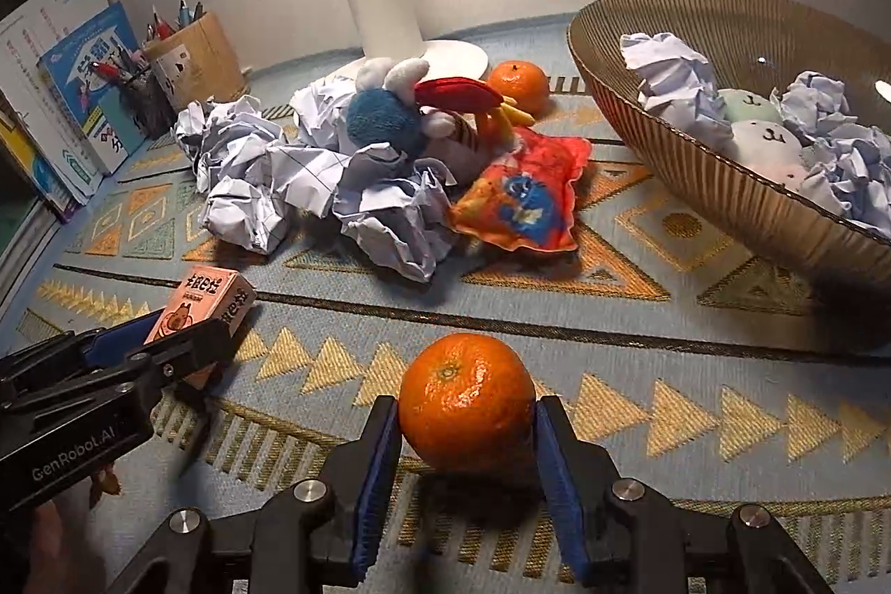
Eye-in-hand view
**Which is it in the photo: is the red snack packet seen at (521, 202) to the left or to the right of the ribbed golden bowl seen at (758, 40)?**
left

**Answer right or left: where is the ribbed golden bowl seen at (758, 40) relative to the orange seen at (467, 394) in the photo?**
right

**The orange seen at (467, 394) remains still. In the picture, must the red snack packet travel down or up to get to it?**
down

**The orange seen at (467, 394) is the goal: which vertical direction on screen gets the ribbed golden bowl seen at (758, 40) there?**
down

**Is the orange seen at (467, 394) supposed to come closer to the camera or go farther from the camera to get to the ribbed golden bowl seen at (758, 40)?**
farther

